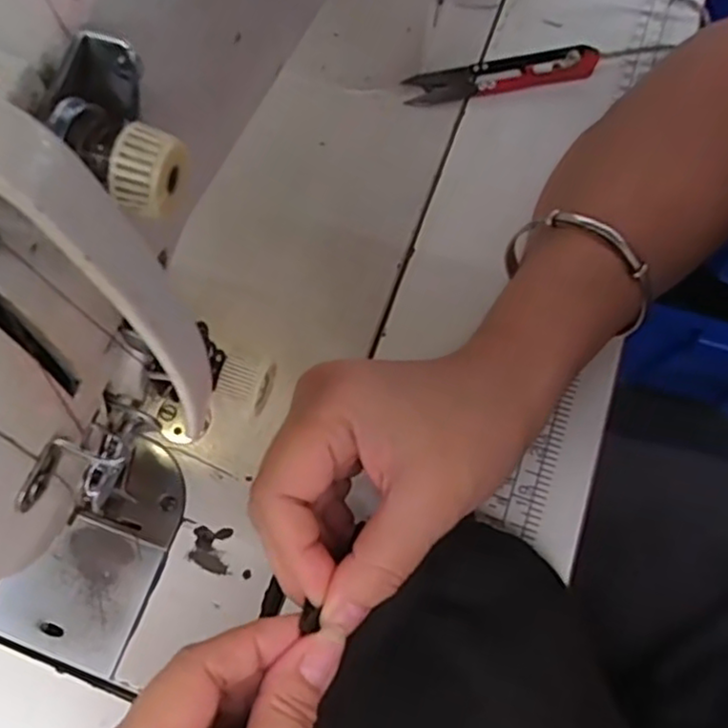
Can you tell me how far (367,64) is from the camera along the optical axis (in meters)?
0.385

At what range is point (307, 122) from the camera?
0.387 meters

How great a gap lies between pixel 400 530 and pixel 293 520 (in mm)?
37

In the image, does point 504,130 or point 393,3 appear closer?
point 393,3

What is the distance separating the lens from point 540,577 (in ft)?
0.952

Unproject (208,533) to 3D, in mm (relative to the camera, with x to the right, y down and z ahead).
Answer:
(-69, 75, 299)

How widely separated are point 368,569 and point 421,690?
0.211 feet

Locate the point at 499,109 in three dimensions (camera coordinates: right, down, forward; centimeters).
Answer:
(7.4, -14.2, 40.4)

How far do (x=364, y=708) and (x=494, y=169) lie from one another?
0.277 meters

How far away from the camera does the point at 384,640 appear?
263mm

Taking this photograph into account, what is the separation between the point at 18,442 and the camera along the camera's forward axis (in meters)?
0.137

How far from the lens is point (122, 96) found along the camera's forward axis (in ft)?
0.416

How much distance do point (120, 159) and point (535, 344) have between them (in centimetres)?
19.6

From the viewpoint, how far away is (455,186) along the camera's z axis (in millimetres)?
382

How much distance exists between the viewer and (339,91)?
39.7 centimetres

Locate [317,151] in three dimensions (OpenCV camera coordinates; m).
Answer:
(-0.027, -0.117, 0.386)

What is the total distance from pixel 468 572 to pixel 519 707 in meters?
0.055

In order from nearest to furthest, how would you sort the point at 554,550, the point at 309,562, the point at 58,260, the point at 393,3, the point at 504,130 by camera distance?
the point at 58,260 < the point at 309,562 < the point at 554,550 < the point at 393,3 < the point at 504,130

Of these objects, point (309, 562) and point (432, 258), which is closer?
point (309, 562)

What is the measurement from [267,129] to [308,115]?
28 millimetres

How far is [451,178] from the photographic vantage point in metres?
0.384

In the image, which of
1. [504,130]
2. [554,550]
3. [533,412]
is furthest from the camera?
[504,130]
